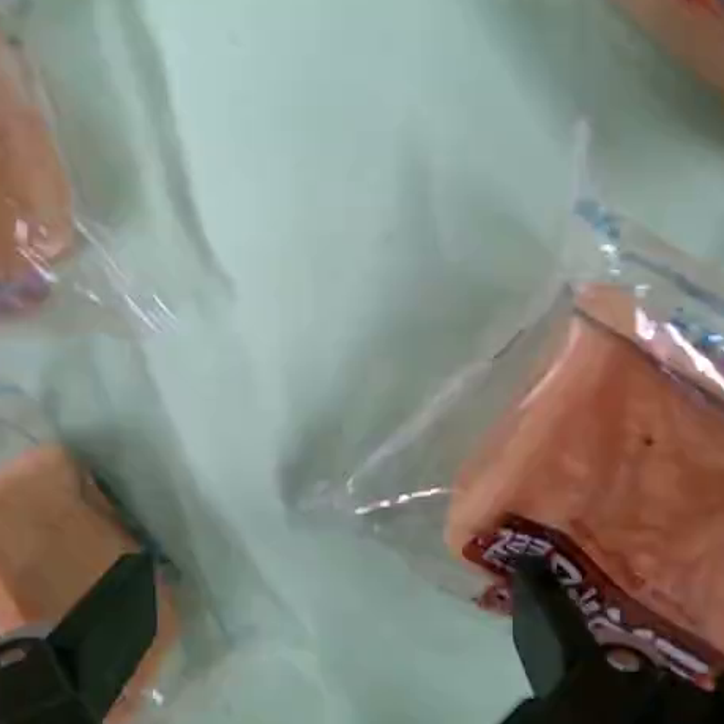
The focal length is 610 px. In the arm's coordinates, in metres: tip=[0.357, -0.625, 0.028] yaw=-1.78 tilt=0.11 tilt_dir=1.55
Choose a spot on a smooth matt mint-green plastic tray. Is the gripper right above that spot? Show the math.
Smooth matt mint-green plastic tray: pixel (338, 216)
Where the gripper would land: (355, 519)
Error right in the picture ~ -0.004 m
Error up in the picture ~ 0.089 m
Picture right, in the arm's axes = (cos(yaw), sin(yaw)) = (cos(-1.78), sin(-1.78)) = (-0.208, -0.978)
Picture up, in the arm's axes = (-sin(yaw), cos(yaw)) = (0.978, -0.208)
Move = error right * picture right + error up * picture up = -0.004 * (-0.208, -0.978) + 0.089 * (0.978, -0.208) = (0.088, -0.015) m
Goal = tip + move = (0.357, -0.625) + (0.088, -0.015) = (0.445, -0.640) m
Length of the move = sqrt(0.088**2 + (-0.015)**2) = 0.089 m
Lined up (within 0.02 m)? 0.089 >= 0.02, so no
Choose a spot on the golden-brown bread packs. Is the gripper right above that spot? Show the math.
Golden-brown bread packs: pixel (683, 518)
Where the gripper would land: (355, 519)
Error right in the picture ~ 0.075 m
Error up in the picture ~ 0.024 m
Picture right, in the arm's axes = (cos(yaw), sin(yaw)) = (cos(-1.78), sin(-1.78)) = (-0.208, -0.978)
Picture up, in the arm's axes = (-sin(yaw), cos(yaw)) = (0.978, -0.208)
Move = error right * picture right + error up * picture up = 0.075 * (-0.208, -0.978) + 0.024 * (0.978, -0.208) = (0.008, -0.078) m
Goal = tip + move = (0.357, -0.625) + (0.008, -0.078) = (0.365, -0.703) m
Length of the move = sqrt(0.008**2 + (-0.078)**2) = 0.078 m
Lined up (within 0.02 m)? 0.078 >= 0.02, so no
